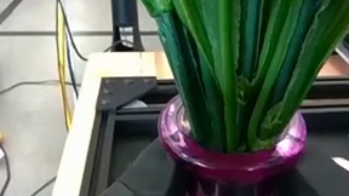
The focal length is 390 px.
Q: Which lies at the greater depth: point (x=119, y=97) or the green stems near (x=224, y=40)?
A: point (x=119, y=97)
Q: Can you estimate how far the green stems near (x=224, y=40) is from point (x=31, y=113), in cm? Round it.
A: 193
Q: Give me the depth of point (x=31, y=113). Answer in cm. Round it.
A: 188
Q: Point (x=214, y=26) — depth, in cm? Round it.
A: 7
Q: Looking at this photo, is point (x=335, y=0) or point (x=86, y=24) farther from where the picture was taken?
A: point (x=86, y=24)
Q: Please report the distance between the lens and point (x=251, y=180). Answer in cm. Round it.
A: 8
Q: Depth of point (x=46, y=48) from the viewer, in cm? Round it.
A: 243
